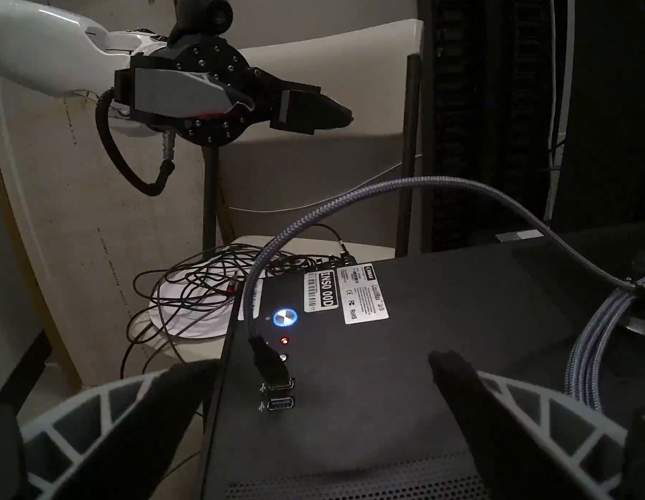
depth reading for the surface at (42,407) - 1002 millimeters
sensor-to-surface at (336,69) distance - 692 millimeters
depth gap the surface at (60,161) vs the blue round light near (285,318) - 601 millimeters
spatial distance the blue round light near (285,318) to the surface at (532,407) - 193 millimeters
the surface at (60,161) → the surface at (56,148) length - 35 millimeters
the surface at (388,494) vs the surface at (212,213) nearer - The surface at (388,494)
